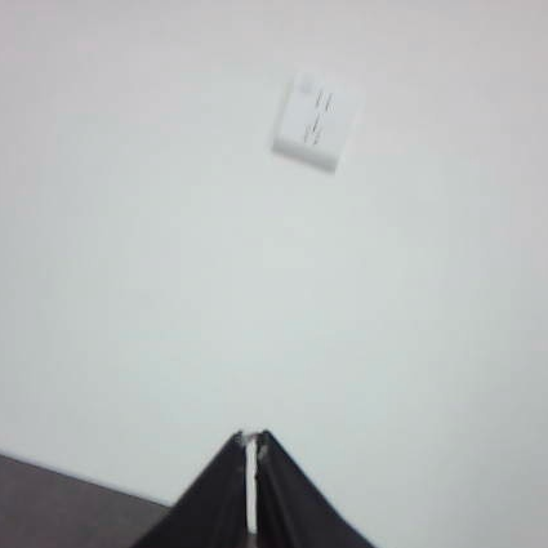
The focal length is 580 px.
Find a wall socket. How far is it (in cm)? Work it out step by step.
Pixel: (319, 119)
Edges: (302, 159), (331, 83)
Apparent size = √((331 - 302)² + (159 - 83)²) = 81 px
Real size ≈ 9.5 cm
Depth = focal length × real size / apparent size = 580 × 9.5 / 81 = 68.0 cm
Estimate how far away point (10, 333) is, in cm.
73.1
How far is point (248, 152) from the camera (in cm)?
72.5
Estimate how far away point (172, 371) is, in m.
0.74
